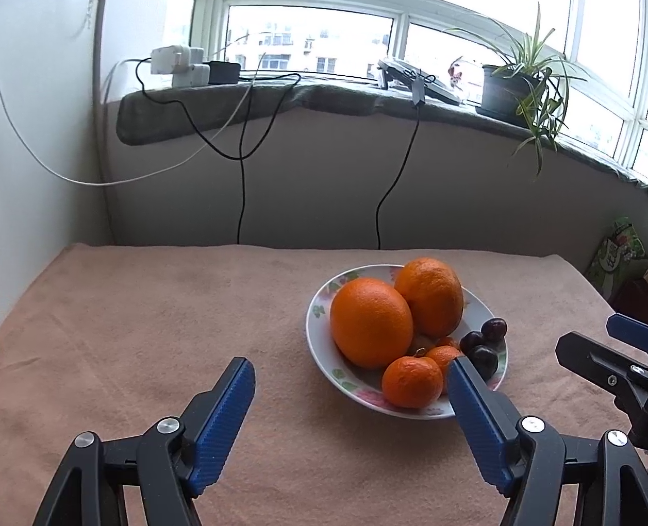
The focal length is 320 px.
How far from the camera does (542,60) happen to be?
0.448 metres

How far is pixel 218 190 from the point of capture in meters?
0.486

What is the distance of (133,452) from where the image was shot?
0.063 m

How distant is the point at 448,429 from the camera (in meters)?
0.203

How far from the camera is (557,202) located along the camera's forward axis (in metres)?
0.561

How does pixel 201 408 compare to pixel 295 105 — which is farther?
pixel 295 105

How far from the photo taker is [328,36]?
3.313ft

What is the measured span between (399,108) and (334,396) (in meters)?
0.421

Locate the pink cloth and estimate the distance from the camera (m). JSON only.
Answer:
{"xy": [125, 327], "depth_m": 0.266}

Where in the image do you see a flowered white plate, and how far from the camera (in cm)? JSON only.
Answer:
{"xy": [319, 348], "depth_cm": 23.9}

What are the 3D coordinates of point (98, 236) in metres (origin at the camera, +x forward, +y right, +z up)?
(0.463, -0.407, 0.052)

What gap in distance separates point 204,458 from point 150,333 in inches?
9.49

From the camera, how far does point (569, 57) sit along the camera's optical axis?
0.958 meters

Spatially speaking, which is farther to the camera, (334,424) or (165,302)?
(165,302)

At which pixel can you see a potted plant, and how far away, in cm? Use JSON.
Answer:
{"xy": [517, 85], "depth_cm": 44.5}

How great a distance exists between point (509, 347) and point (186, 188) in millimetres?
510

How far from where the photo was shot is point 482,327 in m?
0.254

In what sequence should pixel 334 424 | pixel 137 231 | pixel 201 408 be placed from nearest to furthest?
pixel 201 408 < pixel 334 424 < pixel 137 231

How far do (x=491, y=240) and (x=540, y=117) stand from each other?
29.0 centimetres

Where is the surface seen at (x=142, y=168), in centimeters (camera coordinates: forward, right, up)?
(45.6, -30.9, 16.1)
